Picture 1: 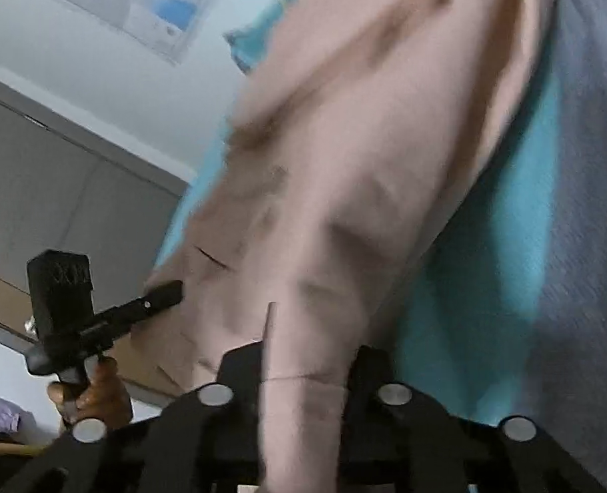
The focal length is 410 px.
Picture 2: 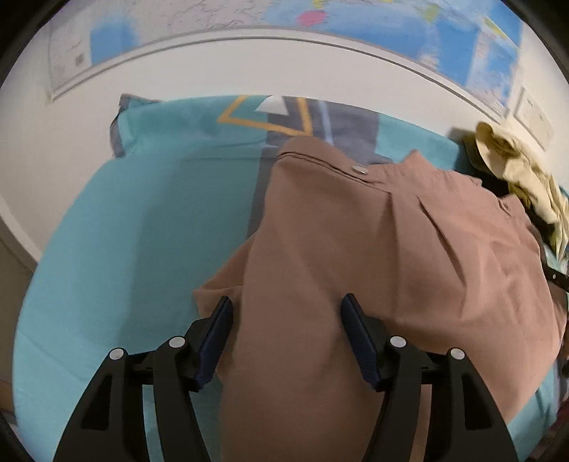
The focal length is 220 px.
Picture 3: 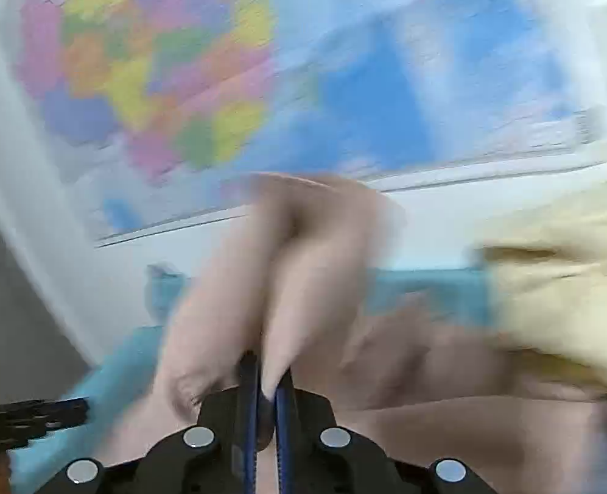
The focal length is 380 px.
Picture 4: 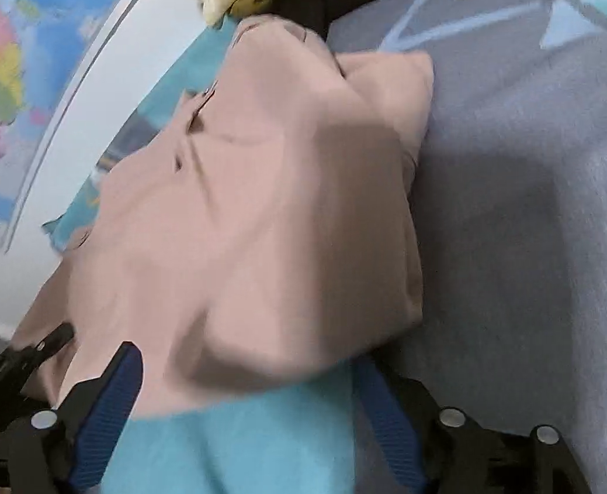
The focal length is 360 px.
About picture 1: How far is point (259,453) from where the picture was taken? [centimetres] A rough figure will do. 7 centimeters
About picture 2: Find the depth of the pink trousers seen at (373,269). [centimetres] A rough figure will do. 12 centimeters
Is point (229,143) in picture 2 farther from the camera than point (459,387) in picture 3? Yes
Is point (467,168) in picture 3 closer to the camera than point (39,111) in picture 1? Yes
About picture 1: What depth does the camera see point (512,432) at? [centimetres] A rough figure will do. 7 centimeters
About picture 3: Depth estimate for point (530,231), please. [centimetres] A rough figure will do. 22 centimeters
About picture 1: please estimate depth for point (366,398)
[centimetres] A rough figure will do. 9 centimeters
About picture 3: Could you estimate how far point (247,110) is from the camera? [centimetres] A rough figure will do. 41 centimeters
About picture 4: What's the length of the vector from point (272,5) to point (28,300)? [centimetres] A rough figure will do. 122 centimeters
